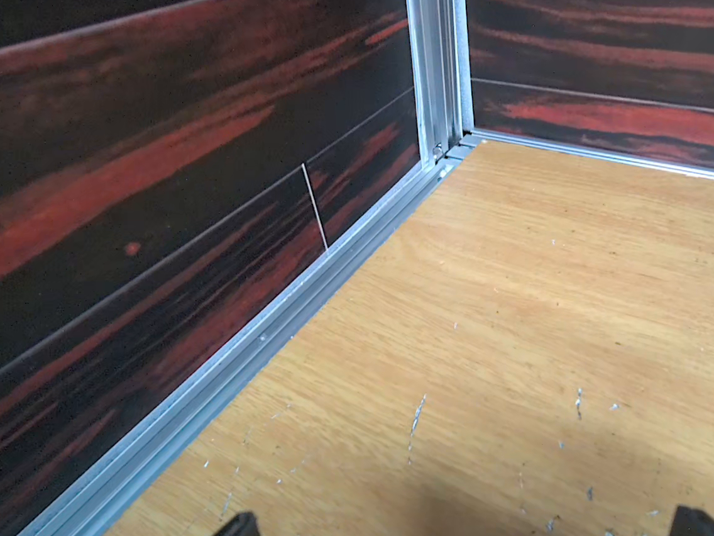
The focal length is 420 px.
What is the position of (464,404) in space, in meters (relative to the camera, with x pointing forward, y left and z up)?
(0.215, -0.058, -0.068)

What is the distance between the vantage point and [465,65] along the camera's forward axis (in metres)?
0.439

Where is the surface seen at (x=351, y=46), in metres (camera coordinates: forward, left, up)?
(0.365, 0.000, 0.170)

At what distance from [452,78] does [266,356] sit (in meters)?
0.326

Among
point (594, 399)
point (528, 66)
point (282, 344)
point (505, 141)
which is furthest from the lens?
point (505, 141)

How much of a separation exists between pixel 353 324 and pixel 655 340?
0.611ft

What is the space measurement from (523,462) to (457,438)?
34mm

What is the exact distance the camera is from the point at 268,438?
0.777 feet

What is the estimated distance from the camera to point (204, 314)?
0.316 meters

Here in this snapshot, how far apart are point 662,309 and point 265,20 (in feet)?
1.019

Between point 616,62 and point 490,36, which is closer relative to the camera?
point 616,62

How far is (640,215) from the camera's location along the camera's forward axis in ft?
0.969

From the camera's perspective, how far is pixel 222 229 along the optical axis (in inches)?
12.48

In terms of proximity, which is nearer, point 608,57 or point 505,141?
point 608,57

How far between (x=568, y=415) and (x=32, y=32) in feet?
0.968

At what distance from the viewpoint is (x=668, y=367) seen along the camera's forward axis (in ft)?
0.650

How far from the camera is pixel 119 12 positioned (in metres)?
0.246

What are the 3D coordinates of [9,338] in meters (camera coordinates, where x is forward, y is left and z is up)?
(0.245, 0.161, -0.033)

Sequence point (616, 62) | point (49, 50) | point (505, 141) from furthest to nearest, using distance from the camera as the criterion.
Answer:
1. point (505, 141)
2. point (616, 62)
3. point (49, 50)

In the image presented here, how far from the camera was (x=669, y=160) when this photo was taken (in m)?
0.348

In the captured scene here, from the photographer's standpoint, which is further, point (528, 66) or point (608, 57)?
point (528, 66)

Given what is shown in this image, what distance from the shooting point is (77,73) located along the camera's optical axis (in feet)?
0.784

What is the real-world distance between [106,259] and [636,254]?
0.330 metres
